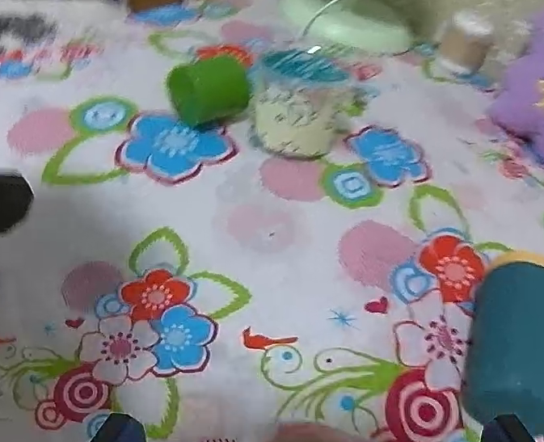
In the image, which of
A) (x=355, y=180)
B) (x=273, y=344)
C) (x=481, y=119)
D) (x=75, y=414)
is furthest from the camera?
(x=481, y=119)

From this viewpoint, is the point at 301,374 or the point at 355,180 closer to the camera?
the point at 301,374

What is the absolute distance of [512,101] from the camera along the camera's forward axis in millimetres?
498

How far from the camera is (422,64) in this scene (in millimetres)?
584

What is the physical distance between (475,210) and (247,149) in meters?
0.197

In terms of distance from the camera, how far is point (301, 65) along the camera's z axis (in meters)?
0.391

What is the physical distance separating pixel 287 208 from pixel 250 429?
16.2 centimetres

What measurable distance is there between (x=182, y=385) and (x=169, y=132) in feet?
0.691

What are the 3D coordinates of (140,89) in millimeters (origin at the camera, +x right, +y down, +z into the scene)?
(-116, -118, 419)

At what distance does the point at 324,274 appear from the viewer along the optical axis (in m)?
0.315

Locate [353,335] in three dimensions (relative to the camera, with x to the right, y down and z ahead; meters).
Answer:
(0.048, 0.068, 0.286)

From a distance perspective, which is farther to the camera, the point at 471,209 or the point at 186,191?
the point at 471,209

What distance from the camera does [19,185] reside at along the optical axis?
130 millimetres

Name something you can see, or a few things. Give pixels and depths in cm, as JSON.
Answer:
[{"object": "floral tablecloth", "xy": [282, 240], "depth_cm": 32.8}]

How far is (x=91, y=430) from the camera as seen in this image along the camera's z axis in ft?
0.710

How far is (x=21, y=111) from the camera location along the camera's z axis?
0.371 m

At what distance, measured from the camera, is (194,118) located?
378 mm

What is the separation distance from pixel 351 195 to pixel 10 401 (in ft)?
0.889
